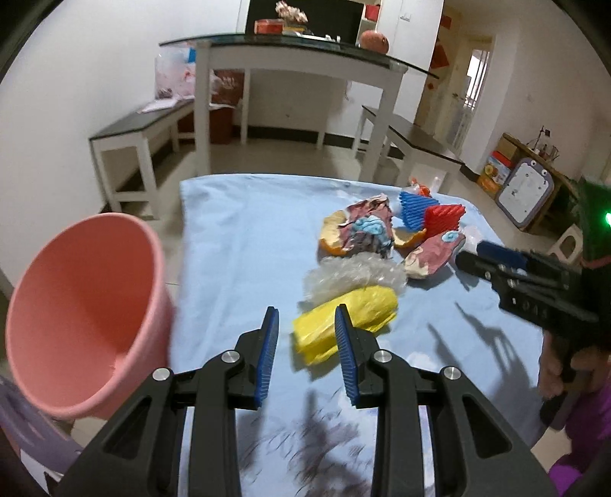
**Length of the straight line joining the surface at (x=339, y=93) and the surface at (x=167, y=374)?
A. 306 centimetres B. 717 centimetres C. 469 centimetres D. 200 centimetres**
D. 200 centimetres

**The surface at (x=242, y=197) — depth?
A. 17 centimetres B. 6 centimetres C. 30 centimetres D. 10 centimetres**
C. 30 centimetres

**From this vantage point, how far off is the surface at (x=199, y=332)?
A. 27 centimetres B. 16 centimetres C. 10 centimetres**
B. 16 centimetres

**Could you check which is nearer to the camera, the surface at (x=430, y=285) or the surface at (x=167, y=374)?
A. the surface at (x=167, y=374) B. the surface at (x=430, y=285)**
A. the surface at (x=167, y=374)

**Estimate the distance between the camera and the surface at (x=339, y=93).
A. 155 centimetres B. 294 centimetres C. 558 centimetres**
A. 155 centimetres

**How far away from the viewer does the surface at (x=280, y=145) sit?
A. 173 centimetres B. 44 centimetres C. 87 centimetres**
A. 173 centimetres

